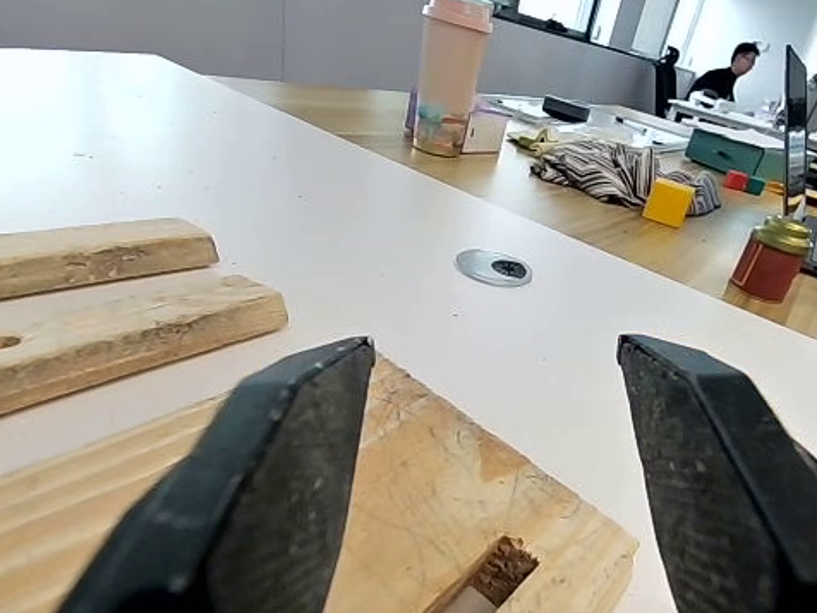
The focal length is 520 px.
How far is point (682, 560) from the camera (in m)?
0.07
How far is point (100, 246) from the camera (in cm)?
26.5
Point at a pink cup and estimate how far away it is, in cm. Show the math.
Location: (455, 21)
Edges: (420, 71), (477, 76)
Span in the image = sqrt((477 - 420)^2 + (76 - 71)^2) = 57 px
True span ≈ 7.2 cm
Distance from the camera = focal length * true span / span in the image = 520 * 7.2 / 57 = 65.7 cm
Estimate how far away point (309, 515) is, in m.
0.07
